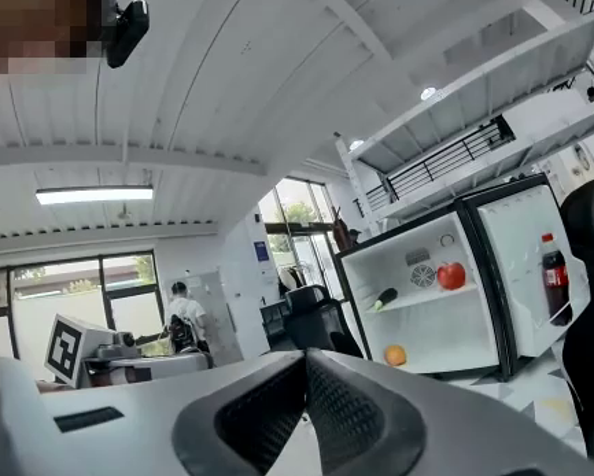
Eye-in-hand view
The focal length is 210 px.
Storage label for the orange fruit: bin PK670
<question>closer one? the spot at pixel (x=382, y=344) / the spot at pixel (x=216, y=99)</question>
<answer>spot at pixel (x=382, y=344)</answer>
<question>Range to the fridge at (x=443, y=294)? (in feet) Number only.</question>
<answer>1.6</answer>
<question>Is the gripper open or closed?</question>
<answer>It looks closed.</answer>
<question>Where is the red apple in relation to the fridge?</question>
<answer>The red apple is on the shelf inside the fridge.</answer>
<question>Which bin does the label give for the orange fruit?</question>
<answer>The label gives bin PK670 for the orange fruit.</answer>
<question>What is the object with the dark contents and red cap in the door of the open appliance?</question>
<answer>It is a bottle of cola.</answer>
